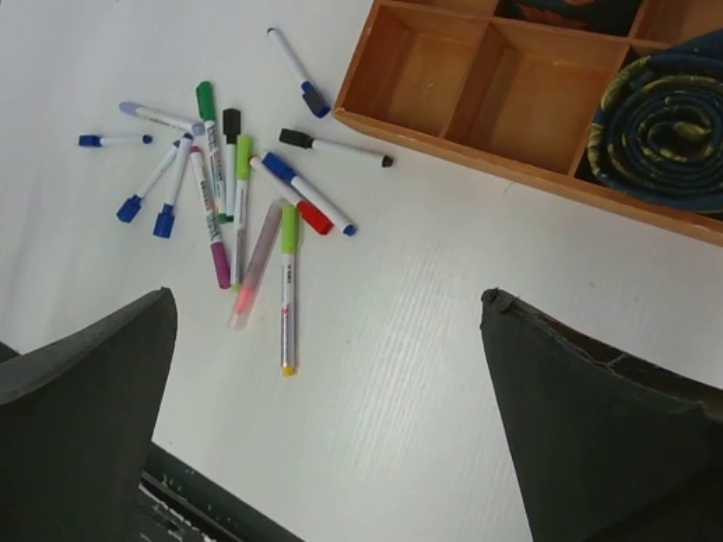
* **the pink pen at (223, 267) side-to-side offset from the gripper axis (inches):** 3.7 to the left
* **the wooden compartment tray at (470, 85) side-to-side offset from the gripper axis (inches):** 3.7 to the right
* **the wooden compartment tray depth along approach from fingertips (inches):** 8.7
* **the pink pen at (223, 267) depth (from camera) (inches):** 19.0
